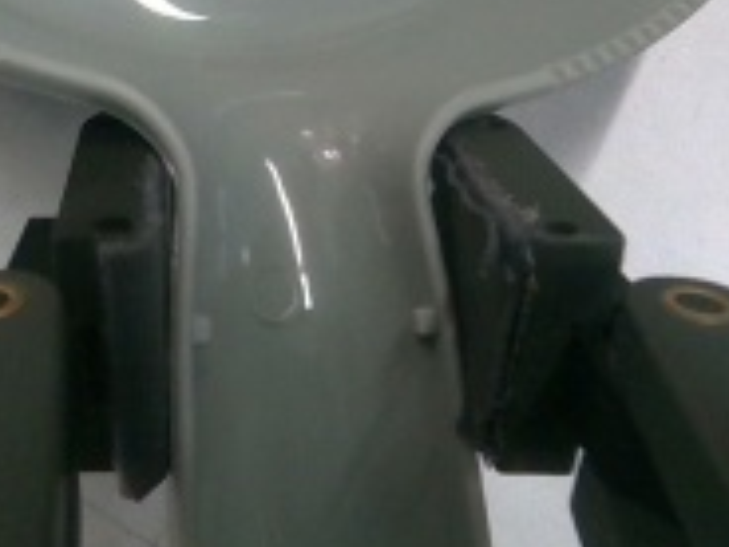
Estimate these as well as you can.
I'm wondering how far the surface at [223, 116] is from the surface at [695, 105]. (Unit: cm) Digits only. 9.5
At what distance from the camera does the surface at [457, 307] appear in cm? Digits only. 9.1
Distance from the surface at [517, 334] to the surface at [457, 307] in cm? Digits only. 1.1
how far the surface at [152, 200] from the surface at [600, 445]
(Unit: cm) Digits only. 4.7
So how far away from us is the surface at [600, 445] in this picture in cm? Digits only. 8.1
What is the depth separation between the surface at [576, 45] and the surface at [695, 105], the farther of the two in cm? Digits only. 5.2
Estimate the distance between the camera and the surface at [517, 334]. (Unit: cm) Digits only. 8.0
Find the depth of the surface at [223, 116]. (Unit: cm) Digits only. 9.8
